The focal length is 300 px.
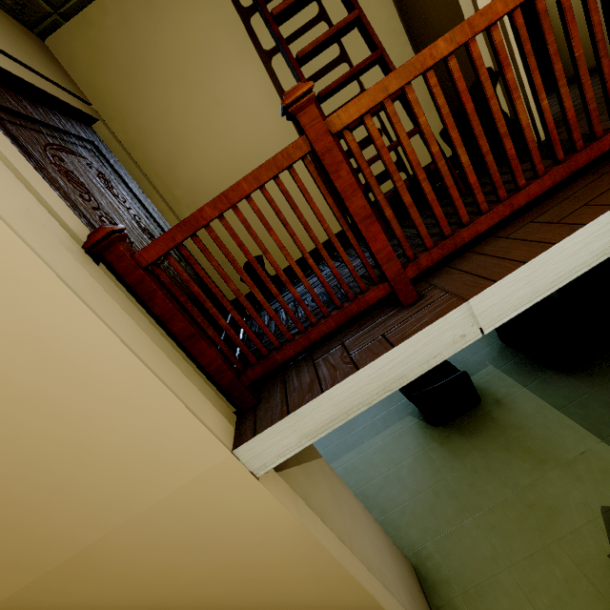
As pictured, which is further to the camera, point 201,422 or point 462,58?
point 462,58

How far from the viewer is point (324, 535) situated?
172cm

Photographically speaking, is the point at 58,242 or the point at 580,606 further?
the point at 580,606

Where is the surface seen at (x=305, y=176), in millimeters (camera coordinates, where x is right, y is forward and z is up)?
(5, 2998, 1260)

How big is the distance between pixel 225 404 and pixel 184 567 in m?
0.84

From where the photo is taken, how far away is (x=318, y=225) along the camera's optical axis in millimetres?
3152

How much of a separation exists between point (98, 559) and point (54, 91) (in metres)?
2.80

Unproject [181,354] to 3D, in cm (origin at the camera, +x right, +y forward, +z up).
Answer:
(-62, 153, -25)

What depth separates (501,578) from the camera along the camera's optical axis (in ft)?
9.11

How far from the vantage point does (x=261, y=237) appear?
3.12 m

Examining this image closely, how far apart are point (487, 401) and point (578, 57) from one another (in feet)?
13.3

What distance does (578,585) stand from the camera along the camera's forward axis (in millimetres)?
2492

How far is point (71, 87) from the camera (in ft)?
7.90

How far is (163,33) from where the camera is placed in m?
2.54

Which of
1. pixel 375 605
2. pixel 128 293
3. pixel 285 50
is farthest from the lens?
pixel 285 50

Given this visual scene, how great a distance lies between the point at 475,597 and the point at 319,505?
83.4 inches

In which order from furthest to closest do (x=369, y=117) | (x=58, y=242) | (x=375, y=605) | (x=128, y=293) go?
(x=375, y=605) → (x=128, y=293) → (x=369, y=117) → (x=58, y=242)

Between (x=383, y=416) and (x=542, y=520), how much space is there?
2387 mm

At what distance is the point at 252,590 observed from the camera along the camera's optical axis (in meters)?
1.66

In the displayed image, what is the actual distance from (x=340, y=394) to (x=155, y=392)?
0.78m

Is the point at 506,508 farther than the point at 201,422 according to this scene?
Yes

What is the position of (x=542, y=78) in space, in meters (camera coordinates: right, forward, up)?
(2.95, 3.79, 2.81)

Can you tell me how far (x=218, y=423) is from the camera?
143 cm
